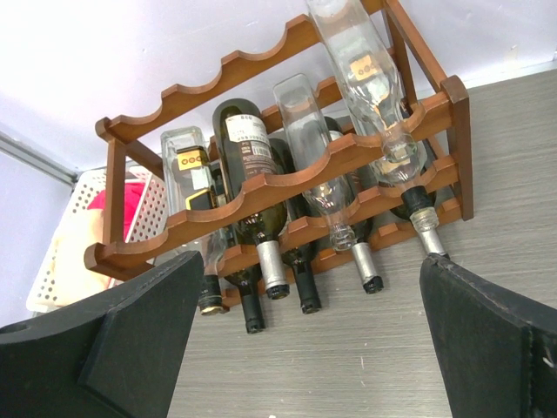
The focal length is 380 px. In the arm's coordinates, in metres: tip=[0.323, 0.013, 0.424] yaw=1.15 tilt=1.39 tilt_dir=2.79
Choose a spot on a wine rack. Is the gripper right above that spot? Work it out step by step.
Wine rack: pixel (116, 259)
Where the gripper would land: (424, 371)
Error right in the image ≈ -0.294 m
Error up in the image ≈ 0.103 m
Image right, in the arm's axes = (cos(yaw), sin(yaw)) = (cos(1.15), sin(1.15)) = (0.408, 0.913)
Image up, in the arm's axes = (-sin(yaw), cos(yaw)) = (-0.913, 0.408)
Move = error right * image right + error up * image up = -0.294 * (0.408, 0.913) + 0.103 * (-0.913, 0.408) = (-0.214, -0.226) m
Goal = tip + move = (0.323, 0.013) + (-0.214, -0.226) = (0.109, -0.213) m
Length of the move = sqrt((-0.214)^2 + (-0.226)^2) = 0.311 m
Lined up (within 0.02 m)? 0.311 >= 0.02, so no
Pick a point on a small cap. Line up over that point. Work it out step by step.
Small cap: pixel (375, 285)
Where the gripper would land: (424, 371)
Error right in the image ≈ -0.046 m
Error up in the image ≈ 0.109 m
Image right, in the arm's axes = (cos(yaw), sin(yaw)) = (cos(1.15), sin(1.15)) = (0.408, 0.913)
Image up, in the arm's axes = (-sin(yaw), cos(yaw)) = (-0.913, 0.408)
Move = error right * image right + error up * image up = -0.046 * (0.408, 0.913) + 0.109 * (-0.913, 0.408) = (-0.118, 0.002) m
Goal = tip + move = (0.323, 0.013) + (-0.118, 0.002) = (0.205, 0.015) m
Length of the move = sqrt((-0.118)^2 + 0.002^2) = 0.118 m
Lined up before the move (within 0.02 m)? 0.118 >= 0.02, so no
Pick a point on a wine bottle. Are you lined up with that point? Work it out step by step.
Wine bottle: pixel (247, 161)
Where the gripper would land: (424, 371)
Error right in the image ≈ -0.170 m
Error up in the image ≈ 0.242 m
Image right, in the arm's axes = (cos(yaw), sin(yaw)) = (cos(1.15), sin(1.15)) = (0.408, 0.913)
Image up, in the arm's axes = (-sin(yaw), cos(yaw)) = (-0.913, 0.408)
Move = error right * image right + error up * image up = -0.170 * (0.408, 0.913) + 0.242 * (-0.913, 0.408) = (-0.290, -0.056) m
Goal = tip + move = (0.323, 0.013) + (-0.290, -0.056) = (0.033, -0.043) m
Length of the move = sqrt((-0.290)^2 + (-0.056)^2) = 0.295 m
Lined up (within 0.02 m)? 0.295 >= 0.02, so no
